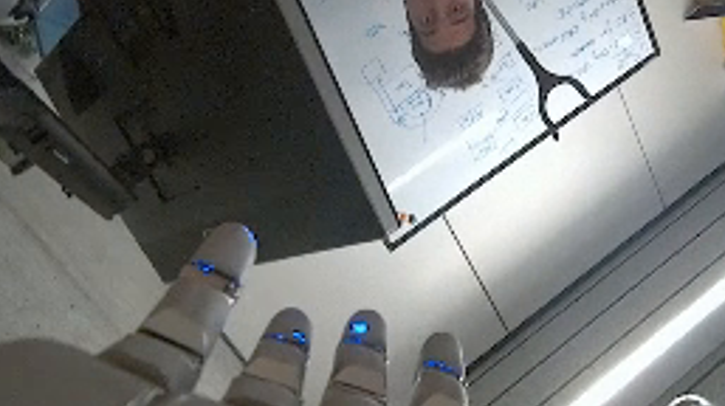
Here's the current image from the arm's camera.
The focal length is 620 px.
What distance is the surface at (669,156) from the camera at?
2.44 m
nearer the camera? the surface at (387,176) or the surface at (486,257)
the surface at (387,176)
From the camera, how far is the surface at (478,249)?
2.37 m
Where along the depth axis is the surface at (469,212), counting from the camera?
2.34 m
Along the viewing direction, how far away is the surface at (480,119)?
2.00 m
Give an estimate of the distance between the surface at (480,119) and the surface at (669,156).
0.99 m
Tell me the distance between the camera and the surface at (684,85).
2.40 m
